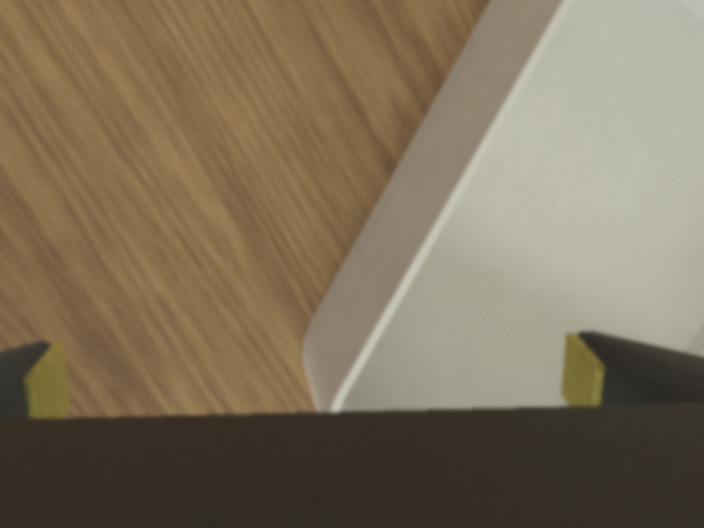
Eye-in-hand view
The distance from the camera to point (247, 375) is 36.4cm.
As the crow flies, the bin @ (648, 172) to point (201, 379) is 24.5cm.
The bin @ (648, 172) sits 36.9cm from the camera.
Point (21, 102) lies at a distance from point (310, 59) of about 12.8cm.
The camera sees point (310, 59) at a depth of 33.0cm.
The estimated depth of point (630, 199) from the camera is 37.1cm.
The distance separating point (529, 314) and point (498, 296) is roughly 2.0cm.
